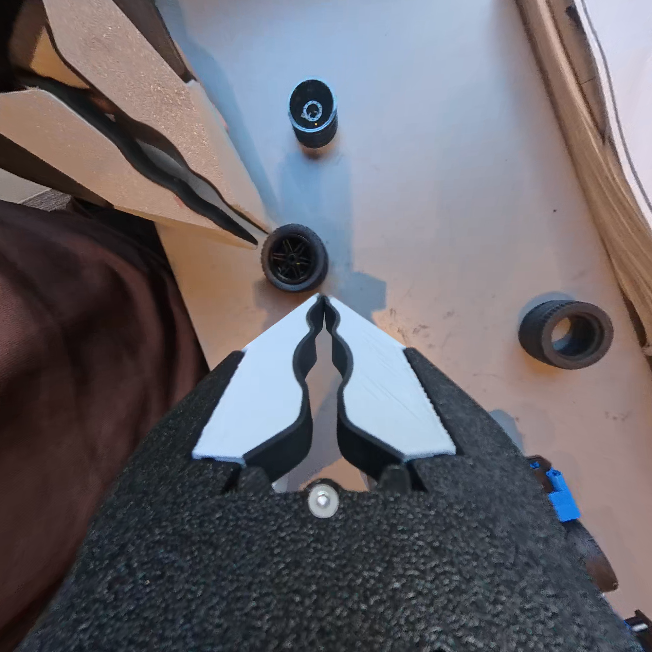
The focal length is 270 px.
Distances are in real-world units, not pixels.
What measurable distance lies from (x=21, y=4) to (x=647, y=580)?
0.470 m

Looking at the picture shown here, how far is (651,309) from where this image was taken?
16.8 centimetres

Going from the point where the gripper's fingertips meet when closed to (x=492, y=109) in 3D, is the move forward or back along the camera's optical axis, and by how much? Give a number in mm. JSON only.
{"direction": "forward", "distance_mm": 22}

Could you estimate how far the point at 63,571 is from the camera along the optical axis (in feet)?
0.558

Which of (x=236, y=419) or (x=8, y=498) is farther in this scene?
(x=8, y=498)

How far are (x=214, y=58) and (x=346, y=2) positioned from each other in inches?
3.67

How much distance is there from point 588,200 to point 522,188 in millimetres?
42

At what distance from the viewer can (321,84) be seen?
16.4 centimetres

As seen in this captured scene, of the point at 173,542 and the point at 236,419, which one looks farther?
the point at 236,419

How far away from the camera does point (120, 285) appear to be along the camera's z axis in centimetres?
22.3

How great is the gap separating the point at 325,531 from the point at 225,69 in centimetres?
26.0

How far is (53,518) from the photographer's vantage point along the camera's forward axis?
16.1 cm

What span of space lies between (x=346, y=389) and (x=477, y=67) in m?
0.222

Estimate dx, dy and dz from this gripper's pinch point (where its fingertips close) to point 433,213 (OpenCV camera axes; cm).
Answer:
(7.4, -6.3, 3.4)

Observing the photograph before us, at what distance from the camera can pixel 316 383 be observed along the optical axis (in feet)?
0.691

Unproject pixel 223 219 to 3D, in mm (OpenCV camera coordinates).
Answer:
(-50, -52, 132)

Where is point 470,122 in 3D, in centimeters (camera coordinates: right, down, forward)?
(9.3, -13.2, 17.7)

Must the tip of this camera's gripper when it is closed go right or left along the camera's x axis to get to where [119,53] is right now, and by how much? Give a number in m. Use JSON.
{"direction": "left", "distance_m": 0.070}

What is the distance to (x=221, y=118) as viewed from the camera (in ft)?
0.612

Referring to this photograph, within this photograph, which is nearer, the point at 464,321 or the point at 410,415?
the point at 410,415

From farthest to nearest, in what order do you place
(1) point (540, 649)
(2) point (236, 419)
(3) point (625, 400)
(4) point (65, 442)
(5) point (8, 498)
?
(3) point (625, 400), (4) point (65, 442), (5) point (8, 498), (2) point (236, 419), (1) point (540, 649)

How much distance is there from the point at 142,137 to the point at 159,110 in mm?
25

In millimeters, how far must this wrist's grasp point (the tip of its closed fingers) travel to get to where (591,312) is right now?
161

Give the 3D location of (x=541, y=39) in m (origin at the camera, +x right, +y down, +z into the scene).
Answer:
(0.127, -0.168, 0.161)

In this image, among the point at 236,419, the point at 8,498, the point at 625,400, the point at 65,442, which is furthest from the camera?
the point at 625,400

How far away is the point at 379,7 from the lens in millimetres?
173

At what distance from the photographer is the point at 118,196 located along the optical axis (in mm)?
118
